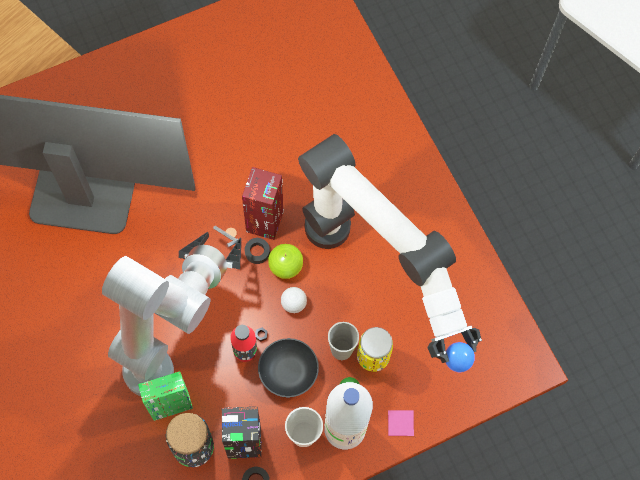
**Question:** Guess how far the cup at x=304, y=426 is from the lens. Roughly is fine.
**Answer:** The depth is 238 centimeters.

**Question:** distance from camera to the surface at x=23, y=91? Roughly is fine.
**Answer:** I'd estimate 265 centimeters.

**Question:** distance camera the bowl at x=288, y=367
Roughly is fine.
**Answer:** 242 centimeters, roughly.

